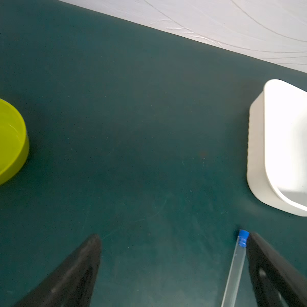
The distance from the fingertips to the lime bowl located at [18, 159] is 21.3 cm.
